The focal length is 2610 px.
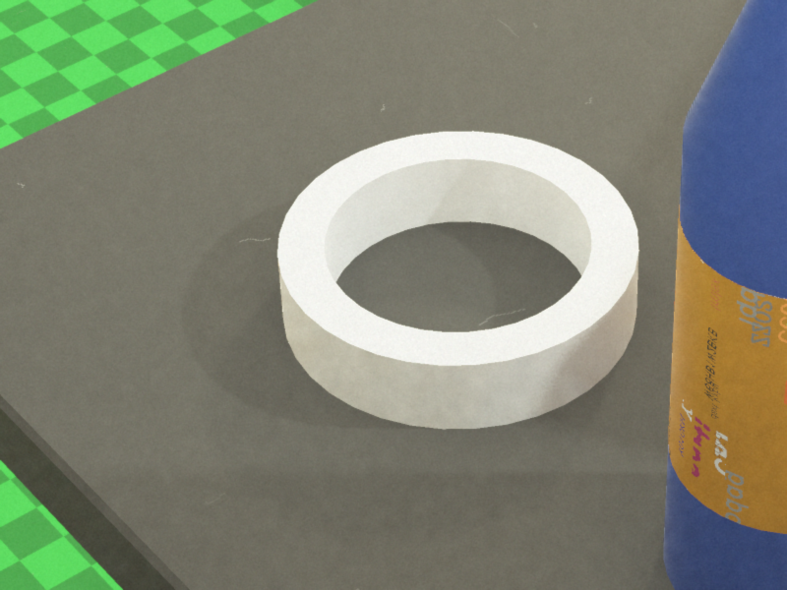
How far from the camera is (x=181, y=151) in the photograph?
2.669ft

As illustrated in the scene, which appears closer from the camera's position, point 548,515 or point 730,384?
point 730,384

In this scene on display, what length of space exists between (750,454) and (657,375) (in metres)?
0.116

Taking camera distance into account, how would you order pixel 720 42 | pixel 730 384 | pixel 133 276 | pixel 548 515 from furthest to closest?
pixel 720 42
pixel 133 276
pixel 548 515
pixel 730 384

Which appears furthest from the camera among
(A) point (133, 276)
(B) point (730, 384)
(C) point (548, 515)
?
(A) point (133, 276)

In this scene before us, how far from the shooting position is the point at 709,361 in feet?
1.989

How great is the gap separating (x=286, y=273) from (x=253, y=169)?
0.270ft

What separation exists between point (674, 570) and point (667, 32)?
0.243 metres

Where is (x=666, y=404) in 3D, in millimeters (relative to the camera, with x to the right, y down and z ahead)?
(76, 30, 721)

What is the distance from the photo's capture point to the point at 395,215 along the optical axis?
2.545ft

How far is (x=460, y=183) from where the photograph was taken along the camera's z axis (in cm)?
77.3

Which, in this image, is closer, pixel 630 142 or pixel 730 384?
pixel 730 384

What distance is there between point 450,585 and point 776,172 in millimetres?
165

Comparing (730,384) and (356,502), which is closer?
(730,384)

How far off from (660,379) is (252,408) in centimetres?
11.4

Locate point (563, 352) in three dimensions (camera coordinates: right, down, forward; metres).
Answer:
(0.046, 0.016, 0.709)

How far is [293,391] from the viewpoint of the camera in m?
0.730

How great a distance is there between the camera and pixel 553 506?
2.275ft

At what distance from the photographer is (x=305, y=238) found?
2.437 feet

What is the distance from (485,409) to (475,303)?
0.170ft

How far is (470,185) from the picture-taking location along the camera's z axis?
77.4cm

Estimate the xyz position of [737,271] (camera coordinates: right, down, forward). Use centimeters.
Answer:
(7.7, -0.5, 58.2)

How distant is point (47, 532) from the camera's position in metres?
1.948
